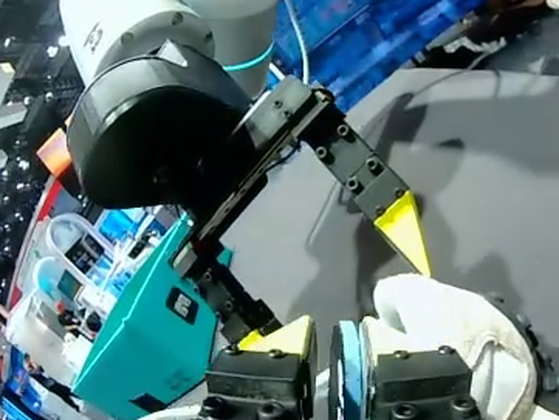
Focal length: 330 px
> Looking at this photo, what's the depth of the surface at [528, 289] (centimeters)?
The surface at [528, 289] sits about 16.3cm away.
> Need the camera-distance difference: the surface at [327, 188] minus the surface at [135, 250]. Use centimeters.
Close to -484.8cm.
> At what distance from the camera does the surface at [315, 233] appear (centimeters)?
About 48.9cm from the camera.
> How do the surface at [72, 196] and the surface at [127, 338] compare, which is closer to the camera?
The surface at [127, 338] is closer to the camera.
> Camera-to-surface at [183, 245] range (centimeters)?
19.1cm from the camera.
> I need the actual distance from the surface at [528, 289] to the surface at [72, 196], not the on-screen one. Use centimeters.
Estimated: 697.8cm.
